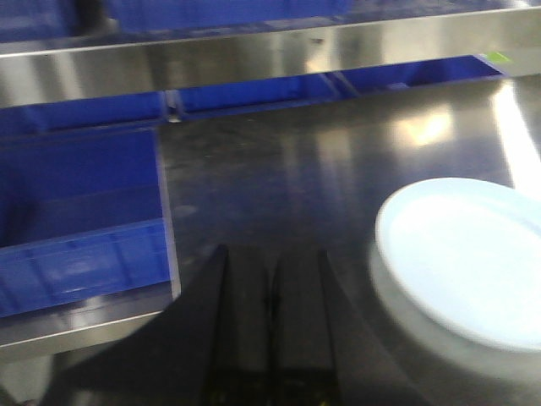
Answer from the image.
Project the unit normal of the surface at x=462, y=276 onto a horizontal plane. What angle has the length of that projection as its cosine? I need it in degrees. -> 90 degrees
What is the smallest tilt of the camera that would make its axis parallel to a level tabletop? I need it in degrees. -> 41 degrees
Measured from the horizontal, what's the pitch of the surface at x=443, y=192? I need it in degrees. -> 53 degrees
